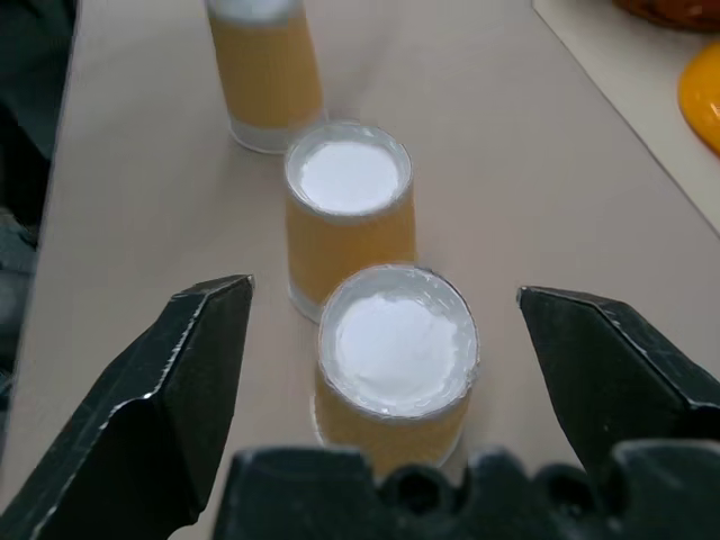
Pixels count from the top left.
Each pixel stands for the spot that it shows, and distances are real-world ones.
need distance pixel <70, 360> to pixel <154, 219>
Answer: Around 3.6 in, point to point.
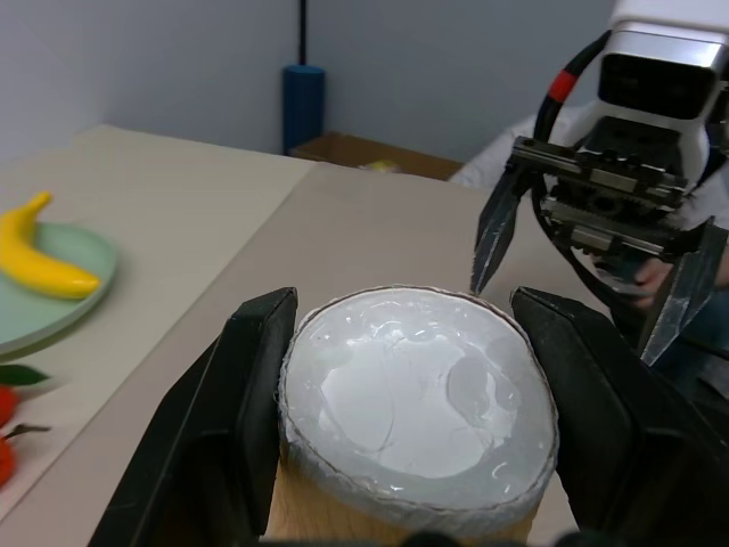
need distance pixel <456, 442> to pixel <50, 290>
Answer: Around 16.3 in, point to point.
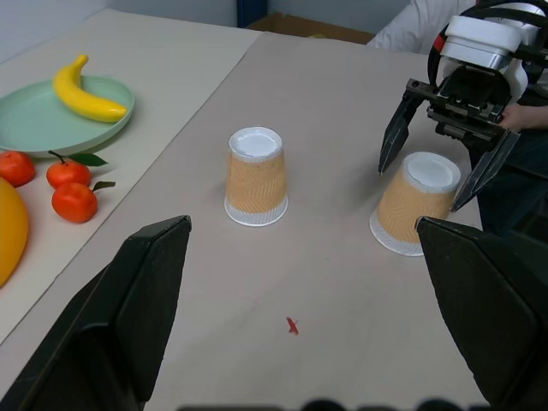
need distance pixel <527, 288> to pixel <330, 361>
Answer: Around 8.8 in, point to point.
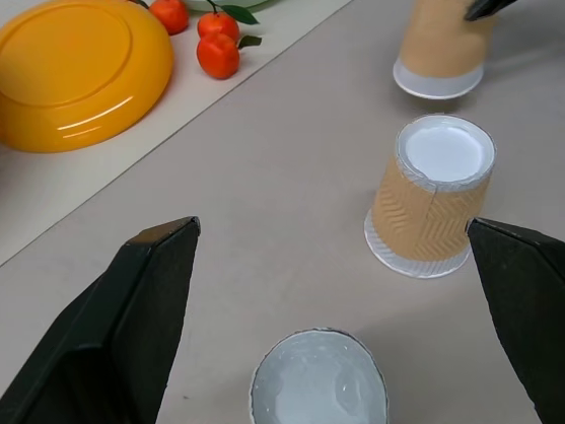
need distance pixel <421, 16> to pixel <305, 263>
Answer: Around 7.6 in, point to point.
